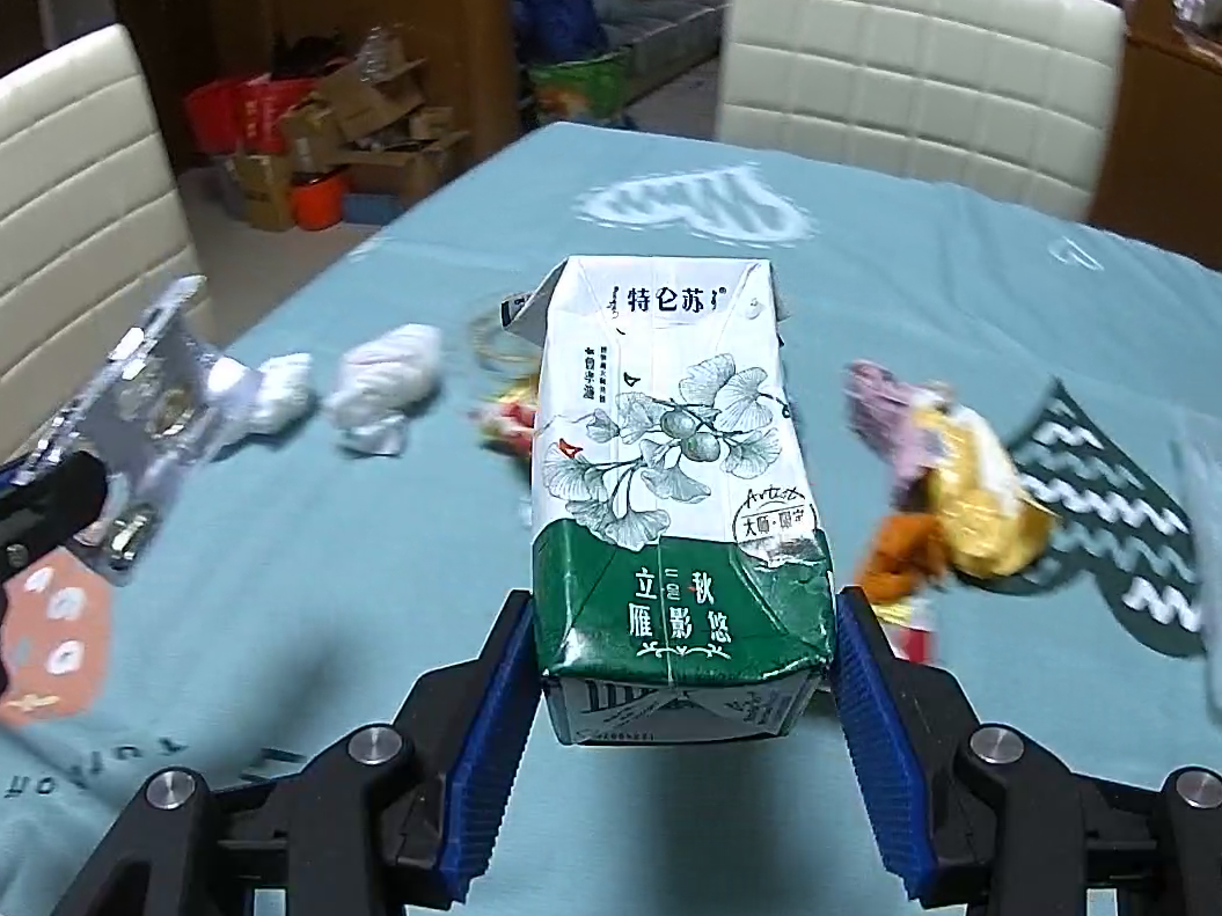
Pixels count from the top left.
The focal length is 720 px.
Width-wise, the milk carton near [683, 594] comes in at 2 in.
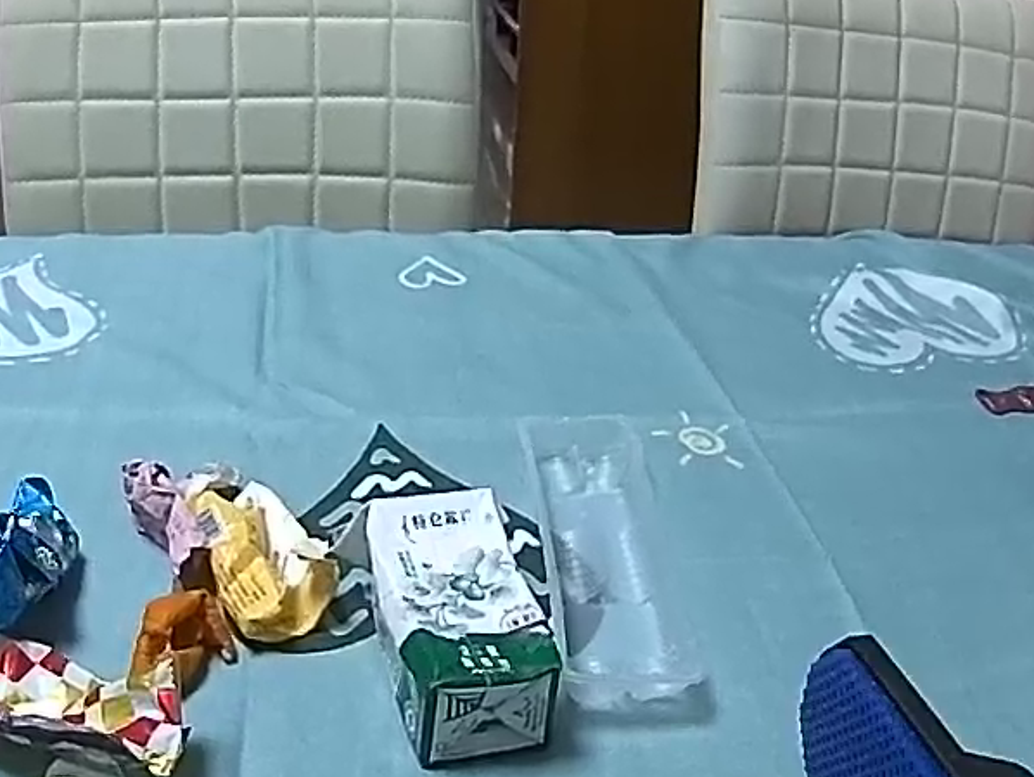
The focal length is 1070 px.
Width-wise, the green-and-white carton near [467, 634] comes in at 2 in.
